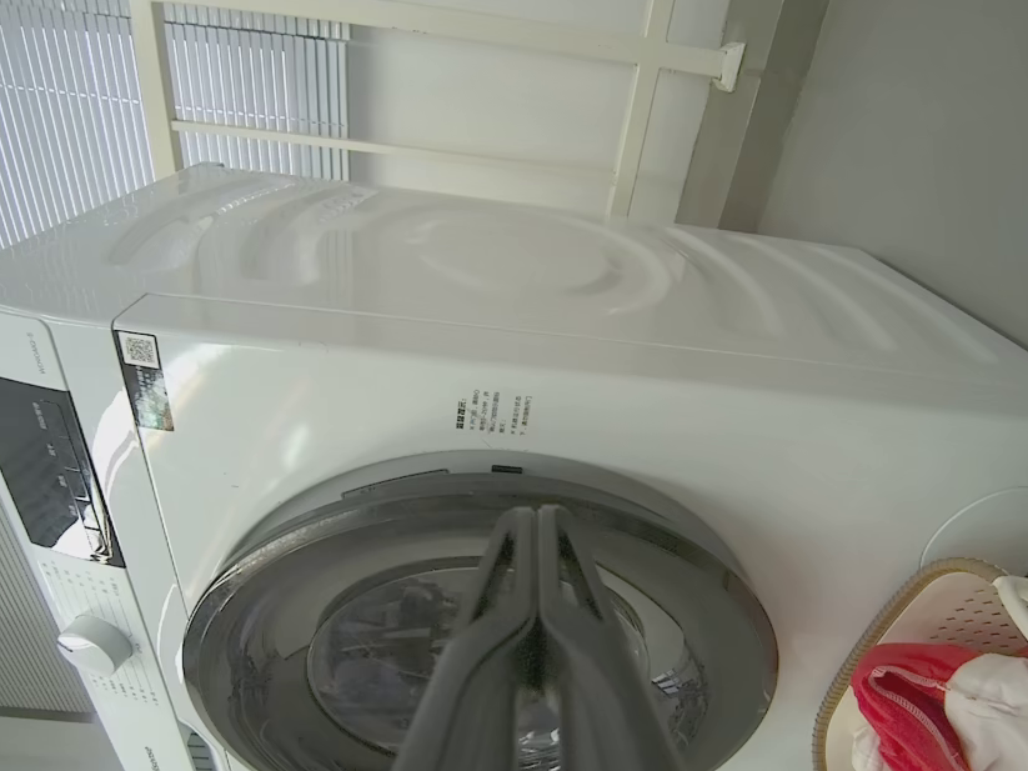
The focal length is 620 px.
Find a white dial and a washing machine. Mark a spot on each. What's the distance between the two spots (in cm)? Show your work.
White dial: pixel (94, 644), depth ≈ 49.2 cm
Washing machine: pixel (294, 369), depth ≈ 37.1 cm
Offset in the image plane ≈ 28.8 cm
Depth offset = 49.2 - 37.1 = 12.1 cm
Straight-line distance = sqrt(offset in the image plane^2 + depth offset^2) = sqrt(28.8^2 + 12.1^2) = 31.2 cm
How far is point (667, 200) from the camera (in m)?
1.301
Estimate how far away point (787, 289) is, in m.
0.580
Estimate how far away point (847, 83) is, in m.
0.842
